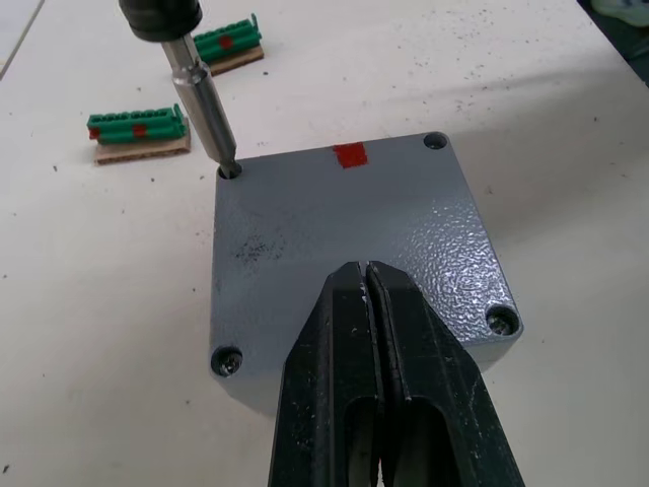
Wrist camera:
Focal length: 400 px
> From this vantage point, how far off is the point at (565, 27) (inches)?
10.0
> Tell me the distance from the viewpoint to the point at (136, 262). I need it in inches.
7.0
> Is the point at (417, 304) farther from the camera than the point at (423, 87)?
no
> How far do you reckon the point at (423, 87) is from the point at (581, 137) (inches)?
3.4
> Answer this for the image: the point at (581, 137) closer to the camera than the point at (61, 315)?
no
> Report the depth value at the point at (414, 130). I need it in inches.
8.3
